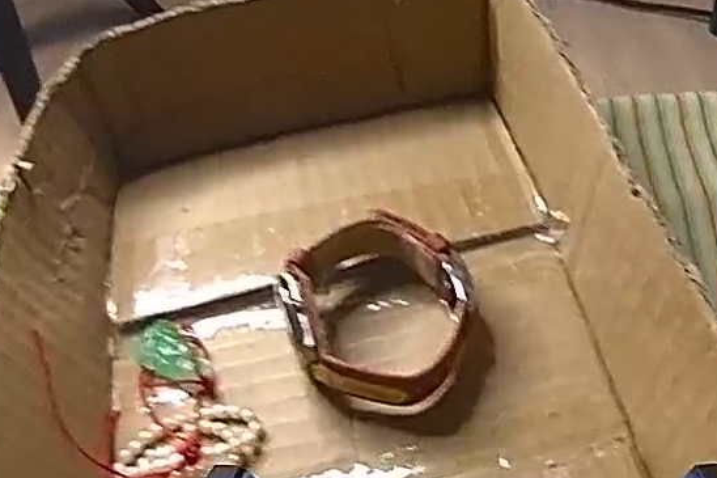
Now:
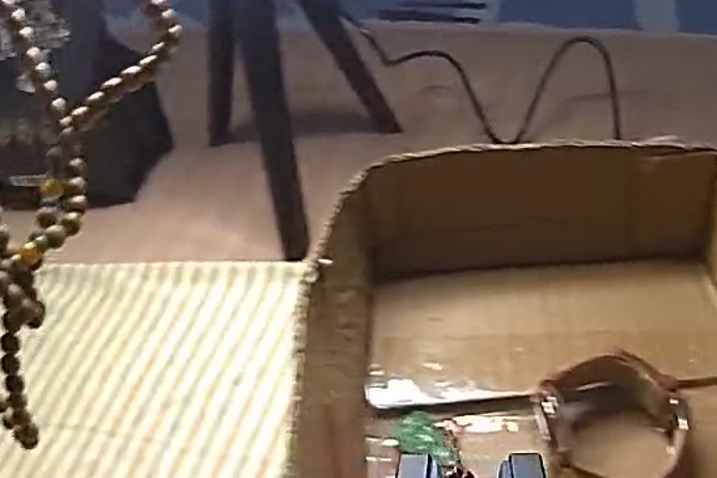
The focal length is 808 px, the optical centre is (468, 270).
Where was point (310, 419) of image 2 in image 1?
[10, 350]
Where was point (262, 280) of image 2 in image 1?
hidden
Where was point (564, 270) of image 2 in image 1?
[326, 132]
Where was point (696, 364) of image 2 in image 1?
[484, 218]
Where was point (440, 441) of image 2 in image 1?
[184, 352]
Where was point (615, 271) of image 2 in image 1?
[386, 125]
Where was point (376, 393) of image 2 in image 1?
[117, 306]
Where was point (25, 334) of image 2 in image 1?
out of view
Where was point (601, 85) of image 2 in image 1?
out of view
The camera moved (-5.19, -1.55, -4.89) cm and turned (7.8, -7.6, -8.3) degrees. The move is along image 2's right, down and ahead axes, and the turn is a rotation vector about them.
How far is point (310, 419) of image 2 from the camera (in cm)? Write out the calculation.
In image 1: (10, 350)
Lens distortion: too large to triangulate
Depth by eye ≈ 25.4 cm
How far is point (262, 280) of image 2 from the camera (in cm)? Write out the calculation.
In image 1: hidden, so can't triangulate
Depth by eye ≈ 37.8 cm
